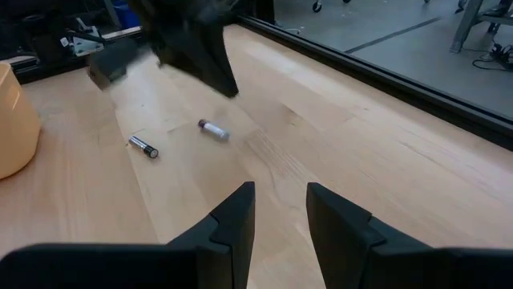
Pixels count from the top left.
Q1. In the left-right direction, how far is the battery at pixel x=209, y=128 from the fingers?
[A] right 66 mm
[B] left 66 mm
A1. [B] left 66 mm

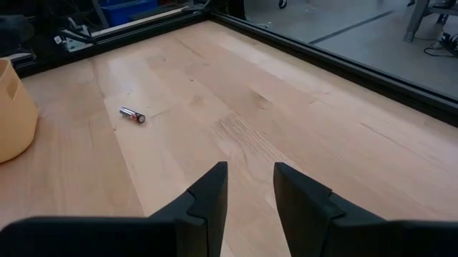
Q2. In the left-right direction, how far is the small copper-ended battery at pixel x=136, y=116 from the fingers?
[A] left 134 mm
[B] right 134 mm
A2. [A] left 134 mm

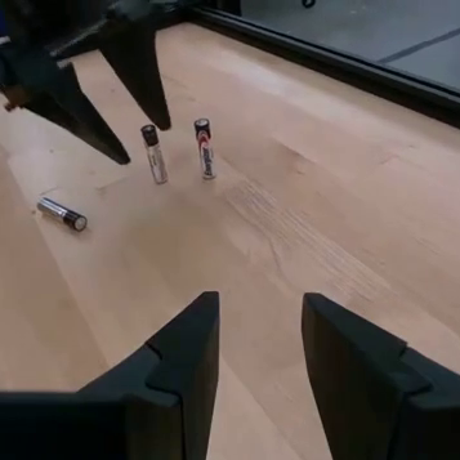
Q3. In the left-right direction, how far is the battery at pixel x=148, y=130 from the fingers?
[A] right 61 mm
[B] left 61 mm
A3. [B] left 61 mm

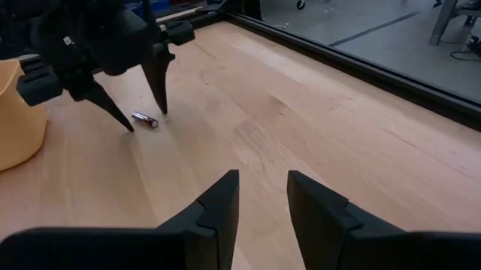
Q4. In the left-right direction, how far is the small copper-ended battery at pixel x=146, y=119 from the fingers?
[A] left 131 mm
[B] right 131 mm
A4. [A] left 131 mm

